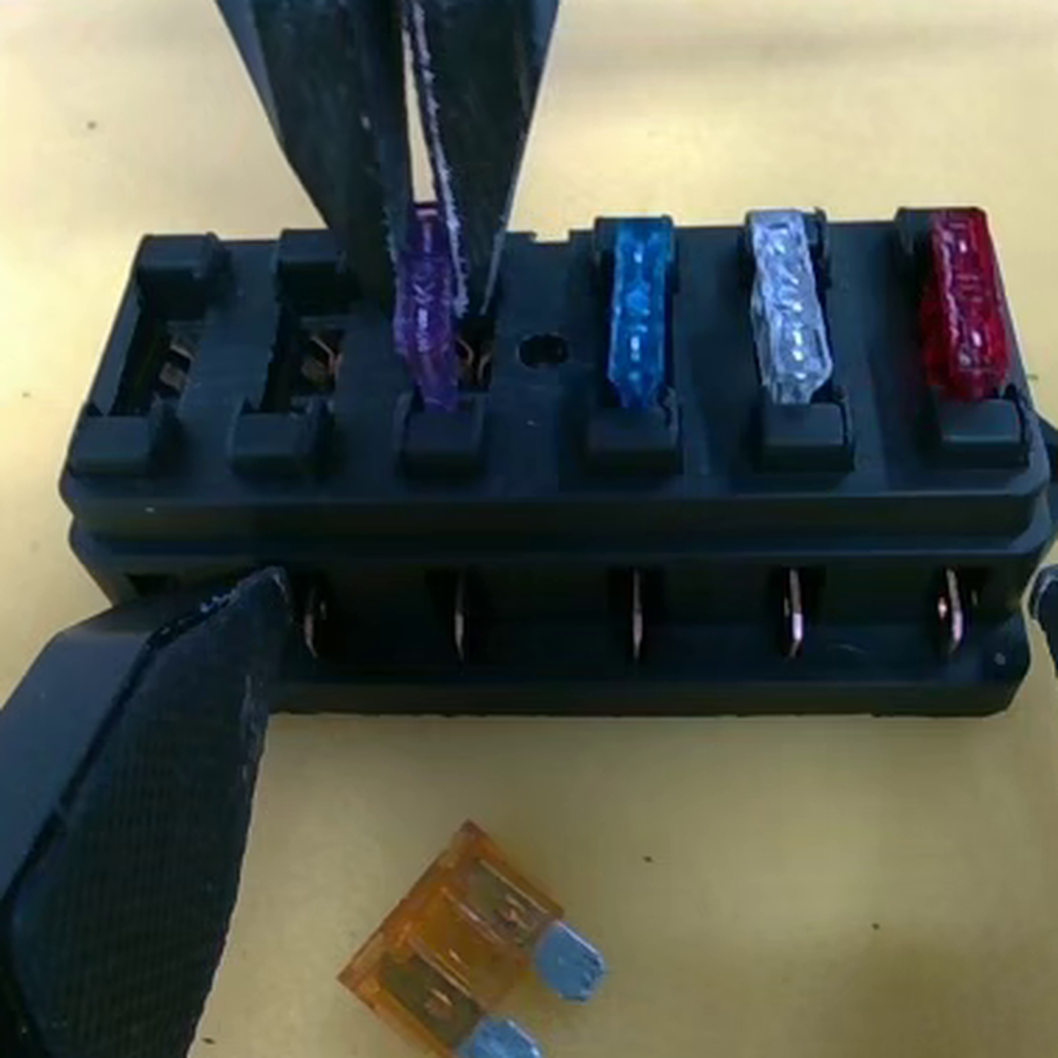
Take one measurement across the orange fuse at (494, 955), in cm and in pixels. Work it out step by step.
Real size ≈ 1.7 cm
Opposite edges: (424, 1040), (546, 894)
Size in pixels = √((546 - 424)² + (1040 - 894)²) = 190 px
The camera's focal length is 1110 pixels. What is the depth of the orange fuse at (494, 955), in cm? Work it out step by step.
Depth = focal length · real size / size in pixels = 1110 · 1.7 / 190 = 9.9 cm
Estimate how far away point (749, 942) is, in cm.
10.3
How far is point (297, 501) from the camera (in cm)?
9.7
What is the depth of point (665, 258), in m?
0.103
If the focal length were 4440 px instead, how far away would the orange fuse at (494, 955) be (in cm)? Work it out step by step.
Depth = focal length · real size / size in pixels = 4440 · 1.7 / 190 = 39.7 cm
